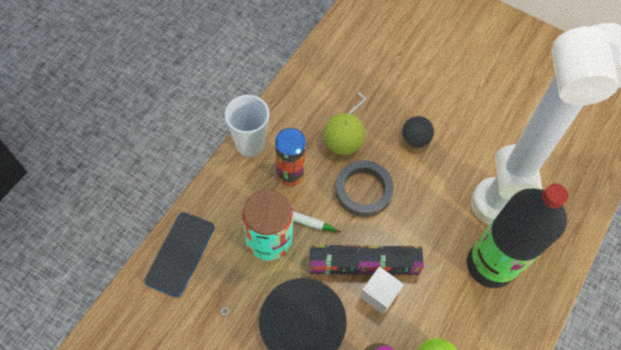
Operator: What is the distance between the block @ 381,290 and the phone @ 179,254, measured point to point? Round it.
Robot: 36 cm
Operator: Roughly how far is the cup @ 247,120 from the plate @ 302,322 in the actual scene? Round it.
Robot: 39 cm
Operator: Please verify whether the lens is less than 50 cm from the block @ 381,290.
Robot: No
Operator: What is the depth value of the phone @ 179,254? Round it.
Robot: 112 cm
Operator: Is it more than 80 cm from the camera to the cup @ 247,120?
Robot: Yes
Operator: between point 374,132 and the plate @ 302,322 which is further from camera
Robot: Point 374,132
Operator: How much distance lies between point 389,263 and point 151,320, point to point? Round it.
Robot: 42 cm
